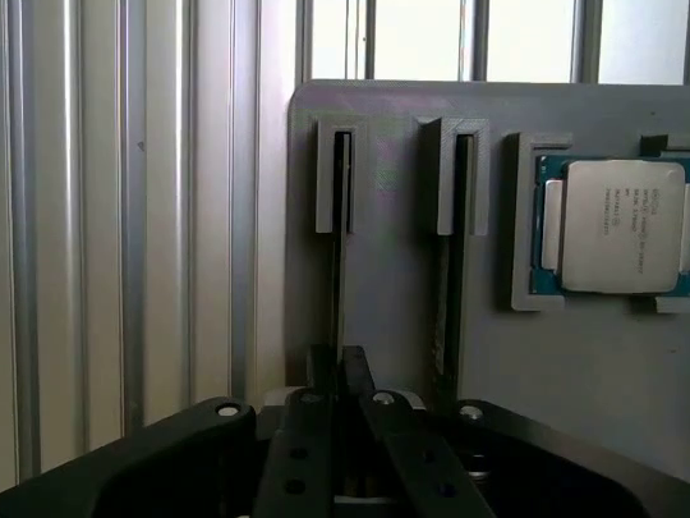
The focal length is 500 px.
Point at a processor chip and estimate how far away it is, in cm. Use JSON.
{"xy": [622, 220], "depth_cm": 15.7}
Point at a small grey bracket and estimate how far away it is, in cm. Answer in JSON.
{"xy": [529, 143], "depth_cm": 15.9}
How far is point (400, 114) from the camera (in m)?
0.170
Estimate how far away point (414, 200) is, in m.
0.171
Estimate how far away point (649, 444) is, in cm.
17.6
